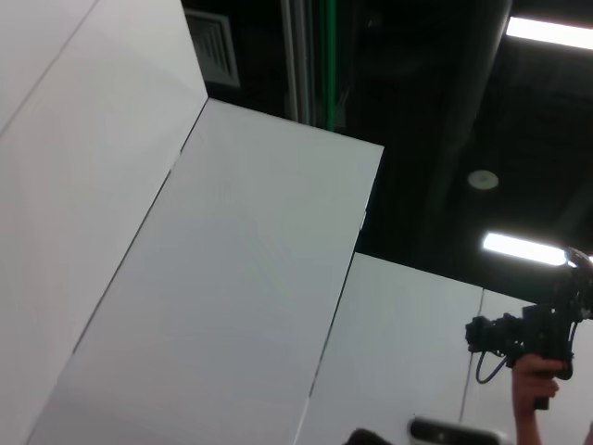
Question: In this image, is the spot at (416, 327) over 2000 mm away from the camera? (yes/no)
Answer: No

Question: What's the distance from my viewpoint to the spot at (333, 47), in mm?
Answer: 3133 mm

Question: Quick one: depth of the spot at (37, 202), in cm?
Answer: 75.9 cm

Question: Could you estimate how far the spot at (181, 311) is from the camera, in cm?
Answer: 101.5 cm

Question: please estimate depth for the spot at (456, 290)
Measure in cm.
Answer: 164.0 cm

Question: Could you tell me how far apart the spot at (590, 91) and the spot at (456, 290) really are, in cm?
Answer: 194.2 cm

